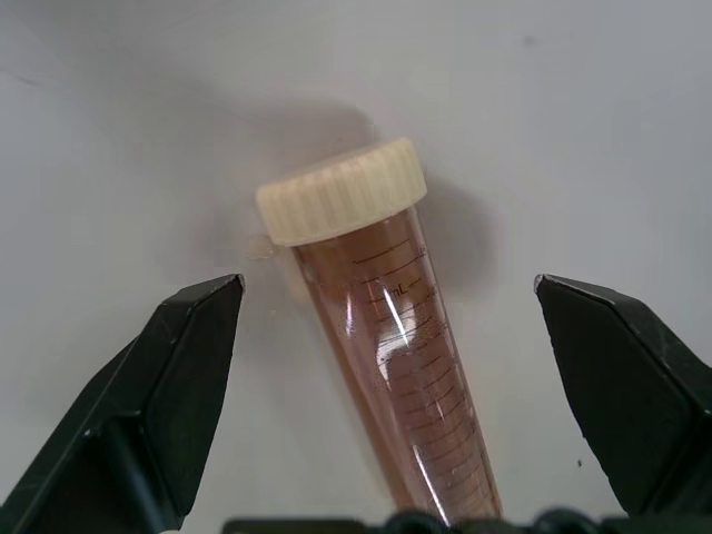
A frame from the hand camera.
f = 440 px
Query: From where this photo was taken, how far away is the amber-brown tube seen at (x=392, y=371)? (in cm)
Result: 10.4 centimeters.
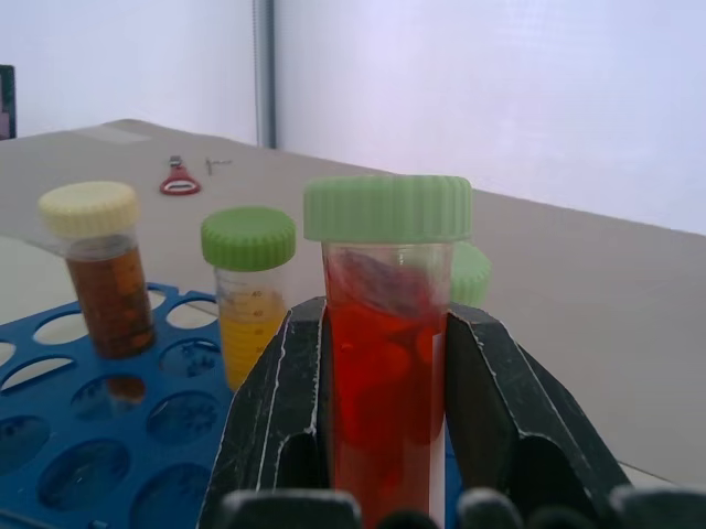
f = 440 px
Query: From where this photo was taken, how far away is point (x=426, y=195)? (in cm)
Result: 7.4 centimeters.
